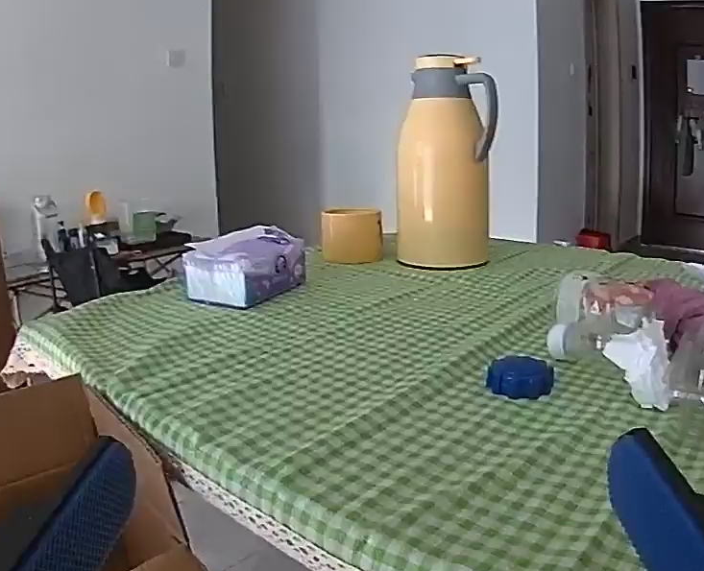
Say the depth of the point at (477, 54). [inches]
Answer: ~120.4 inches.
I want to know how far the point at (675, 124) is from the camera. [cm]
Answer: ~439.1 centimetres.
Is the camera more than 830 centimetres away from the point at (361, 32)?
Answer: Nope.
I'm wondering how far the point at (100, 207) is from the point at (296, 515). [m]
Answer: ~2.326 metres.
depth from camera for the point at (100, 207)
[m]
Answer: ~2.340 metres.
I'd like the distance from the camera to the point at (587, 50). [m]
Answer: ~3.510 metres.
